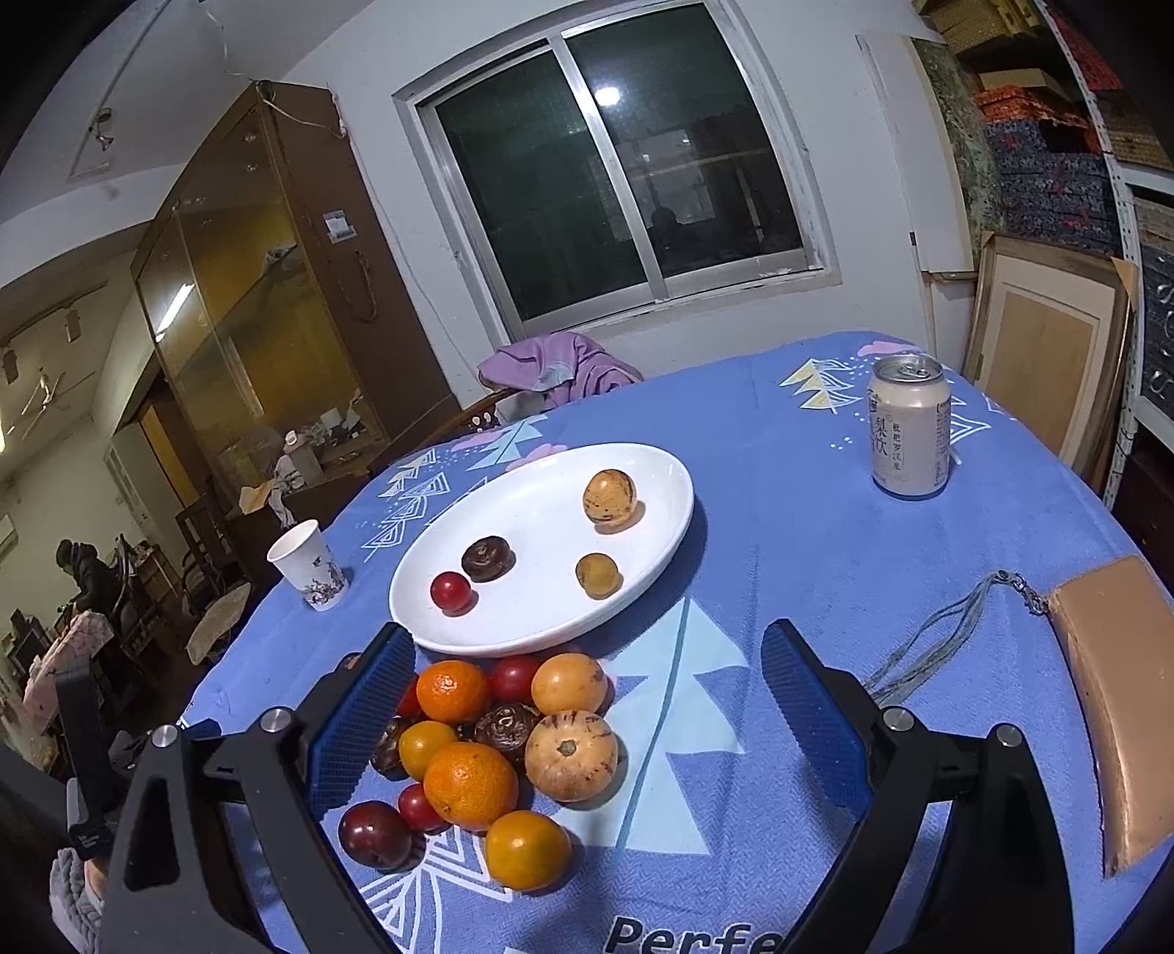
Measure the width of the speckled yellow fruit at (608, 500) from the image.
[a] 7.1 cm
[b] 2.4 cm
[c] 4.1 cm
[d] 1.4 cm
[c] 4.1 cm
between the red tomato at (450, 591) and the purple garment at (557, 366) which is further from camera
[a] the red tomato
[b] the purple garment
[b] the purple garment
Which is further off, the drink can at (910, 436) or the dark brown fruit at (487, 557)?
[a] the drink can
[b] the dark brown fruit
[b] the dark brown fruit
Do you think the small yellow-brown fruit at (596, 573) or the speckled yellow fruit at (608, 500) is closer to the camera?
[a] the speckled yellow fruit
[b] the small yellow-brown fruit
[b] the small yellow-brown fruit
